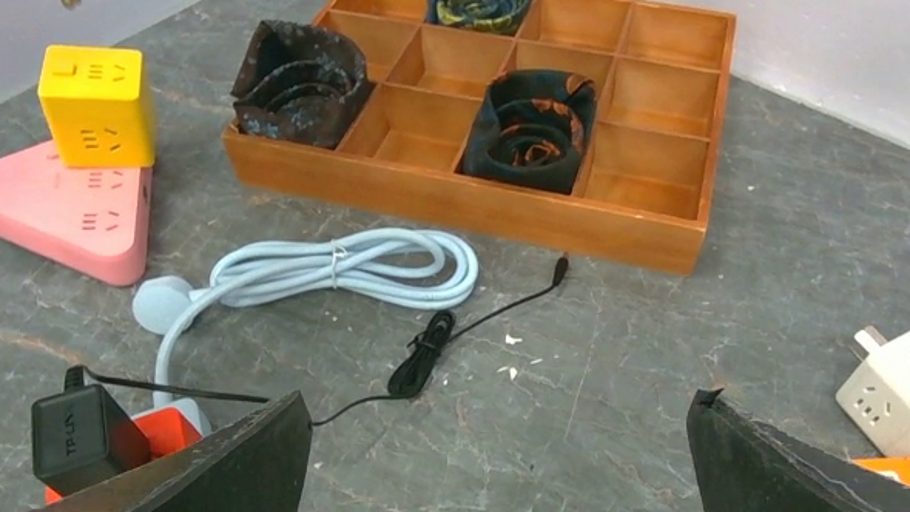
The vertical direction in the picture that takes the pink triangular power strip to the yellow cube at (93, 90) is up.
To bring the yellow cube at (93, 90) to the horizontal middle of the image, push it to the right.
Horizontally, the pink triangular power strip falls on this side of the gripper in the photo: left
